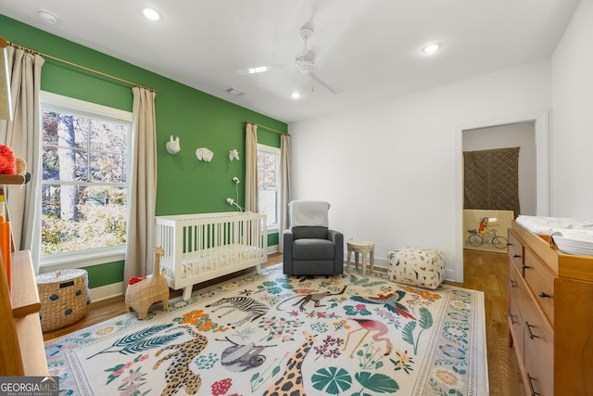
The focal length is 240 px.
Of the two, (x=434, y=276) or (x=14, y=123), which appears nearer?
(x=14, y=123)

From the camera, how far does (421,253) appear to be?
296 centimetres

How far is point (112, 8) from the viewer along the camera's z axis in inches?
75.0

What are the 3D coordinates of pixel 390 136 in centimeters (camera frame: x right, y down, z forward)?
(143, -93, 368)

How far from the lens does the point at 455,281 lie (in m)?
3.13

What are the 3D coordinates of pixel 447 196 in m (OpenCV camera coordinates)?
(2.00, -0.02, 3.18)

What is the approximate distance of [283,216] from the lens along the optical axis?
4715 mm

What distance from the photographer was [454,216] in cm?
314

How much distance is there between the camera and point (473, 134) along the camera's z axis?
5336 millimetres

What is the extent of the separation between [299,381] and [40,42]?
3.48 meters

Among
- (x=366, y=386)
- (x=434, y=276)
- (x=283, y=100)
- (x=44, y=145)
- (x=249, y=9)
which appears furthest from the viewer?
(x=283, y=100)

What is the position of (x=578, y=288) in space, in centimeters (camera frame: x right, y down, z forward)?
(83, 27, 71)

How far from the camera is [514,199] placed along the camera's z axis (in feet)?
16.1

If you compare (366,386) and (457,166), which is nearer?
(366,386)

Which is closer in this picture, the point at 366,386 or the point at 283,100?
the point at 366,386

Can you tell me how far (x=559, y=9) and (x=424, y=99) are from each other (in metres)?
1.51

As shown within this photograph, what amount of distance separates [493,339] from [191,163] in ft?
12.0

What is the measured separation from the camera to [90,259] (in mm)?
2463

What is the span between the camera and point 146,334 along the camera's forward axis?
6.34 feet

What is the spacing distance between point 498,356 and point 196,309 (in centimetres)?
247

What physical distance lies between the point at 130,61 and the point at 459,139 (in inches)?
159

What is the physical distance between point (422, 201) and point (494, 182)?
3.02 meters

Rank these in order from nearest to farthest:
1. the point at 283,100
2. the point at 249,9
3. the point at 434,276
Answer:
the point at 249,9
the point at 434,276
the point at 283,100
